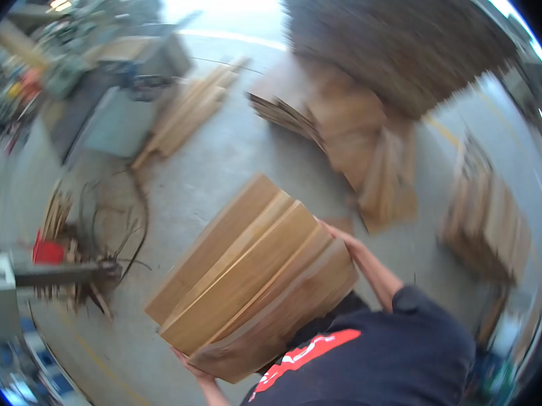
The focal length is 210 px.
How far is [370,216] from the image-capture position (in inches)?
48.25

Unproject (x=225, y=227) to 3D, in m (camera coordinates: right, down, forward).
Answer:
(-0.110, 0.058, 0.491)

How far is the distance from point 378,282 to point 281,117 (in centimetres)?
105.1

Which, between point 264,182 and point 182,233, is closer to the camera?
point 264,182

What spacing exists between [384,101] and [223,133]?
1.18 meters

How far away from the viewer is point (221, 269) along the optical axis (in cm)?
45.0

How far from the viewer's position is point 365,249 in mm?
471

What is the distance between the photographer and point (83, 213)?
1420 millimetres

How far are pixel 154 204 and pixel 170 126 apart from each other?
0.65 meters

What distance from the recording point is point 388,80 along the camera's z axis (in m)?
0.98

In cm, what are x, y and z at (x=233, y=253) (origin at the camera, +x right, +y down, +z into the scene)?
(-8.6, 11.5, 46.1)

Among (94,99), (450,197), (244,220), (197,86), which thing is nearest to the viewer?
(244,220)

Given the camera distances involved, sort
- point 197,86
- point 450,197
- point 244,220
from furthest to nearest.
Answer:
point 197,86, point 450,197, point 244,220

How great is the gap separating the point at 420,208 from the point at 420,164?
1.017ft

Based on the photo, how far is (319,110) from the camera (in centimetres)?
111.8

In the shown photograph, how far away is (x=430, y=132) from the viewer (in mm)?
1051

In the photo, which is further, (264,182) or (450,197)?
(450,197)

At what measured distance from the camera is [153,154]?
1.50 meters

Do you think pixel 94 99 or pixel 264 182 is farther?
pixel 94 99

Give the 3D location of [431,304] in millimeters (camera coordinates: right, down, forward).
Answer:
(241, 149, 212)

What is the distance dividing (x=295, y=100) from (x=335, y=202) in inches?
30.80

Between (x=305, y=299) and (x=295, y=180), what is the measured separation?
111.6cm

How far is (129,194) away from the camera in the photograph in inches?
57.56
